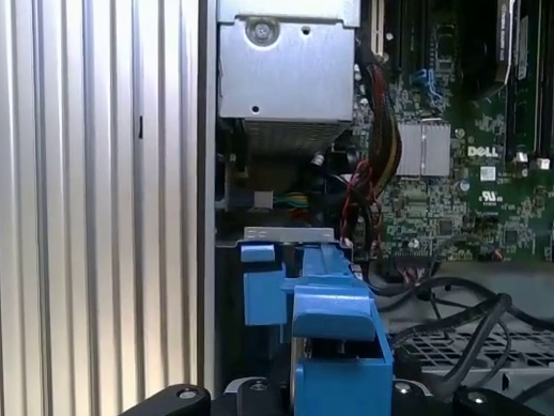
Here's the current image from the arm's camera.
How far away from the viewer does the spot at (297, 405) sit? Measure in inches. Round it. Approximately 4in.
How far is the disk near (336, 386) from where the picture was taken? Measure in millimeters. Approximately 96mm.
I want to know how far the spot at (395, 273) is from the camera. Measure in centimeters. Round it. Approximately 34cm.
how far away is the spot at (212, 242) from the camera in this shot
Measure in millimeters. Approximately 191mm.
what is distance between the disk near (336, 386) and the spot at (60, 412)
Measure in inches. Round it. Approximately 14in.
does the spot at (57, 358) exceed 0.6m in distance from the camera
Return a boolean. False
